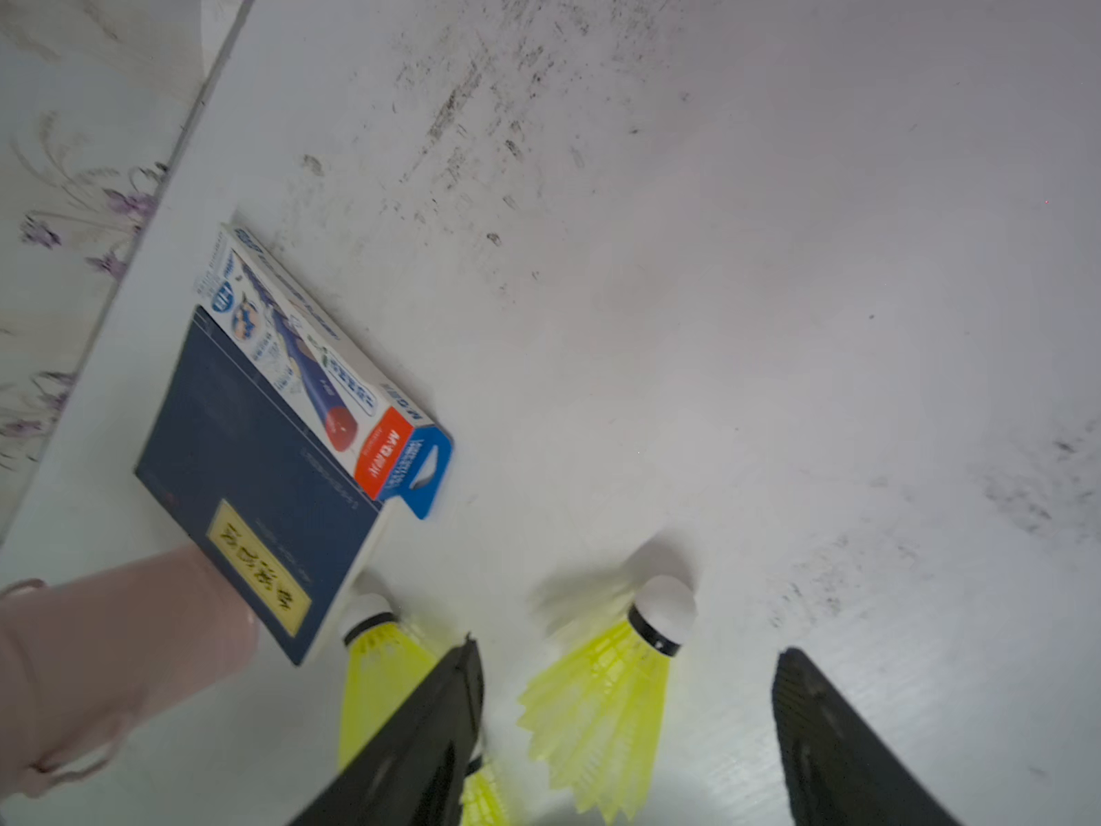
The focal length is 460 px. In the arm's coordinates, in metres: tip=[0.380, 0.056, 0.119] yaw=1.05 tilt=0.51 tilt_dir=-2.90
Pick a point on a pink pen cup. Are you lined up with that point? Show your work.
Pink pen cup: at (93, 665)
Where the gripper would land: (711, 508)
Gap right in the picture ≈ -0.306 m
Gap up in the picture ≈ -0.090 m
Picture right, in the arm's axes = (cos(yaw), sin(yaw)) = (cos(1.05), sin(1.05)) = (0.498, 0.867)
Picture up, in the arm's axes = (-sin(yaw), cos(yaw)) = (-0.867, 0.498)
Move = gap right · picture right + gap up · picture up = -0.306 · (0.498, 0.867) + (-0.090) · (-0.867, 0.498) = (-0.074, -0.310) m
Target = tip + move = (0.380, 0.056) + (-0.074, -0.310) = (0.306, -0.254) m
Length of the move = √((-0.074)² + (-0.310)²) = 0.319 m
Lined up (within 0.02 m)? 0.319 ≥ 0.02, so no
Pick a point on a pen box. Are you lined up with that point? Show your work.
Pen box: at (323, 373)
Where the gripper would land: (711, 508)
Gap right in the picture ≈ -0.210 m
Gap up in the picture ≈ 0.052 m
Picture right, in the arm's axes = (cos(yaw), sin(yaw)) = (cos(1.05), sin(1.05)) = (0.498, 0.867)
Picture up, in the arm's axes = (-sin(yaw), cos(yaw)) = (-0.867, 0.498)
Move = gap right · picture right + gap up · picture up = -0.210 · (0.498, 0.867) + 0.052 · (-0.867, 0.498) = (-0.150, -0.156) m
Target = tip + move = (0.380, 0.056) + (-0.150, -0.156) = (0.230, -0.100) m
Length of the move = √((-0.150)² + (-0.156)²) = 0.216 m
Lined up (within 0.02 m)? 0.216 ≥ 0.02, so no
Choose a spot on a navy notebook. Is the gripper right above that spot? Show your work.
Navy notebook: at (251, 458)
Where the gripper would land: (711, 508)
Gap right in the picture ≈ -0.283 m
Gap up in the picture ≈ 0.003 m
Picture right, in the arm's axes = (cos(yaw), sin(yaw)) = (cos(1.05), sin(1.05)) = (0.498, 0.867)
Picture up, in the arm's axes = (-sin(yaw), cos(yaw)) = (-0.867, 0.498)
Move = gap right · picture right + gap up · picture up = -0.283 · (0.498, 0.867) + 0.003 · (-0.867, 0.498) = (-0.144, -0.244) m
Target = tip + move = (0.380, 0.056) + (-0.144, -0.244) = (0.236, -0.188) m
Length of the move = √((-0.144)² + (-0.244)²) = 0.283 m
Lined up (within 0.02 m)? 0.283 ≥ 0.02, so no
